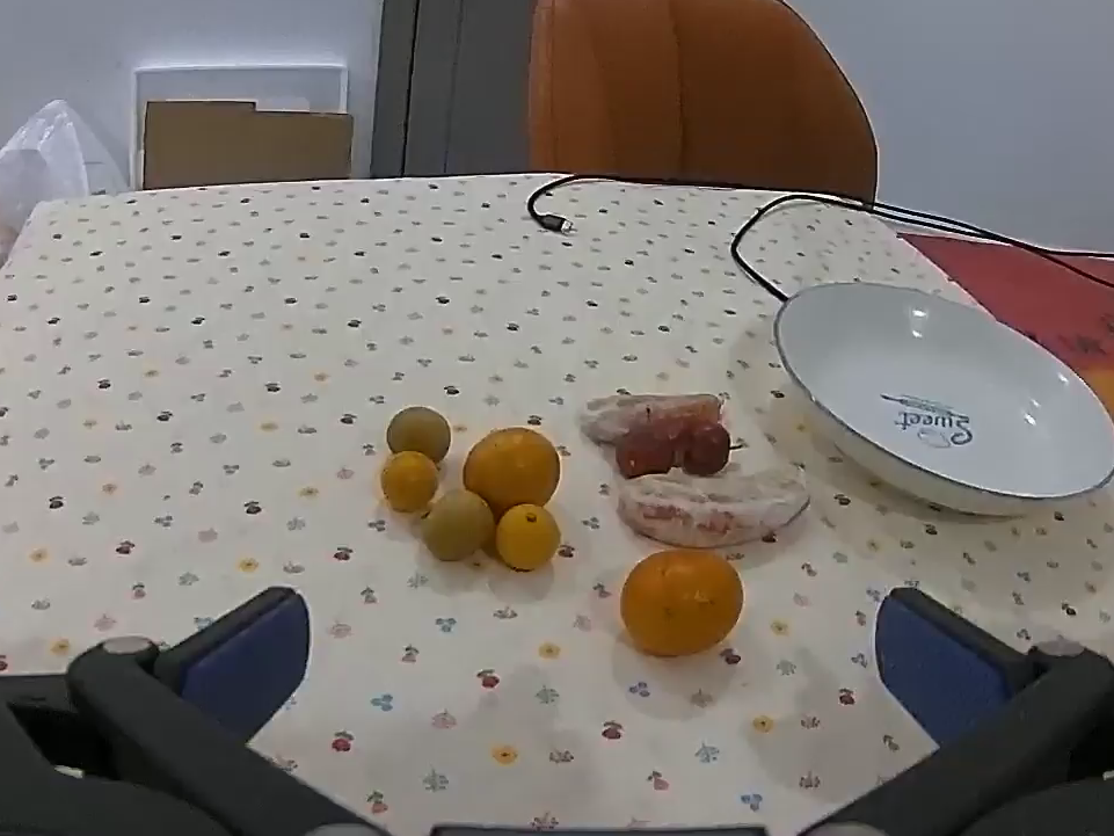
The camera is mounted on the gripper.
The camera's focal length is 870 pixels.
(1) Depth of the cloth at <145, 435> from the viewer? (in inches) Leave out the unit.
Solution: 14.3
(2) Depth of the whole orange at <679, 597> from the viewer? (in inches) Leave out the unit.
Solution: 11.6
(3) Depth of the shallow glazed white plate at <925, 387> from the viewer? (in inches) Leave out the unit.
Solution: 19.7
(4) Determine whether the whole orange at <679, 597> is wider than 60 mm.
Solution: No
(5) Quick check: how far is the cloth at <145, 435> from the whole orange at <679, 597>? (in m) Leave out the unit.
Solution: 0.254
